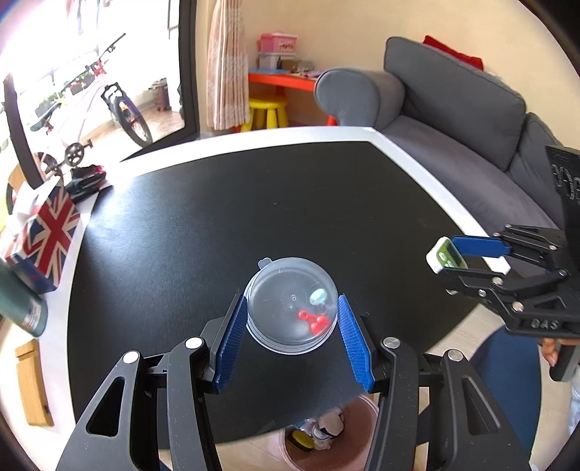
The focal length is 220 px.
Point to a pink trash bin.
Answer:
[326, 438]

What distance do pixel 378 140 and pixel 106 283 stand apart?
65.7cm

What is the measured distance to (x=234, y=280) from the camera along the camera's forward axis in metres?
0.234

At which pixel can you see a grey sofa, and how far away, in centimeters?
(453, 108), 67.6 centimeters

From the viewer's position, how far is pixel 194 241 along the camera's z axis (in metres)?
0.262

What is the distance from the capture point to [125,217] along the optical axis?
27.8 centimetres

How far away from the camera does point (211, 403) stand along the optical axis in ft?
0.497

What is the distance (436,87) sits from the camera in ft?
2.179

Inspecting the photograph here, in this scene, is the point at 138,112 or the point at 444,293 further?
the point at 138,112

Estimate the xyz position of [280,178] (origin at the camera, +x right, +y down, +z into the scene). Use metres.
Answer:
(-0.020, -0.111, 0.357)

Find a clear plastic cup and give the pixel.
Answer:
(290,304)

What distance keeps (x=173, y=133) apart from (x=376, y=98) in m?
1.280

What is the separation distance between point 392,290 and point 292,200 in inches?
7.35

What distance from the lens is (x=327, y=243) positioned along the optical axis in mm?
277

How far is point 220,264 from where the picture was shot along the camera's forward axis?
9.63 inches

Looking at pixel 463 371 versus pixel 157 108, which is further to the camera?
pixel 157 108

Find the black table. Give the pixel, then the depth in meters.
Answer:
(253,203), 0.314 meters

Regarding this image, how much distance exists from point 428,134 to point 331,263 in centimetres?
83.5

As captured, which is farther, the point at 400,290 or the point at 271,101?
the point at 271,101

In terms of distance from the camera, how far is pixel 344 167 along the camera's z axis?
1.304 feet

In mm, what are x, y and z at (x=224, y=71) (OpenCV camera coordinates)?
(-373, -965, 905)
